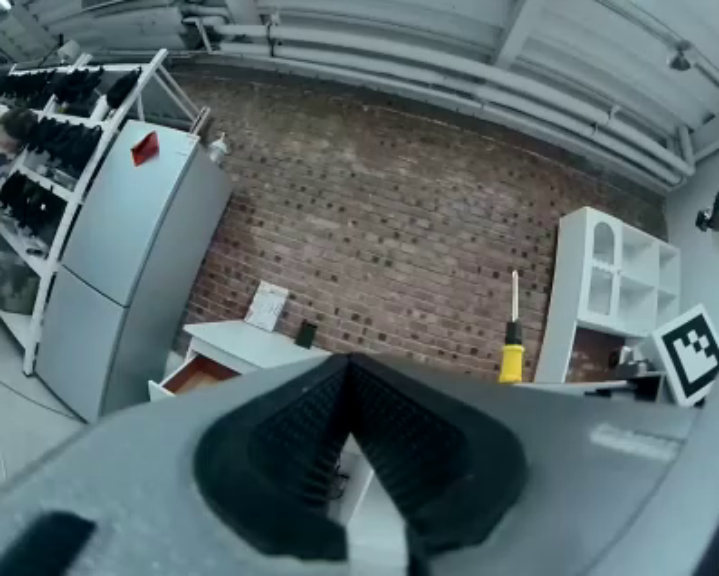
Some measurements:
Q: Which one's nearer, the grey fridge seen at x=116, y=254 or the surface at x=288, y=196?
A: Should be the grey fridge seen at x=116, y=254.
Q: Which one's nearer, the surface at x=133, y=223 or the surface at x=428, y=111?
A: Should be the surface at x=133, y=223.
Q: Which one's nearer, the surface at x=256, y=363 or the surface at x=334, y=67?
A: Should be the surface at x=256, y=363.
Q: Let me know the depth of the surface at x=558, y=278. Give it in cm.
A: 154 centimeters or so.
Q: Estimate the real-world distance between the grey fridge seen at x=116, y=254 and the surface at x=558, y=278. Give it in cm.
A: ~241 centimeters
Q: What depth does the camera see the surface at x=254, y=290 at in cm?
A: 161 centimeters from the camera.
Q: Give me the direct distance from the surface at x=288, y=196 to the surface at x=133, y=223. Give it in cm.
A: It comes to 93 centimeters.
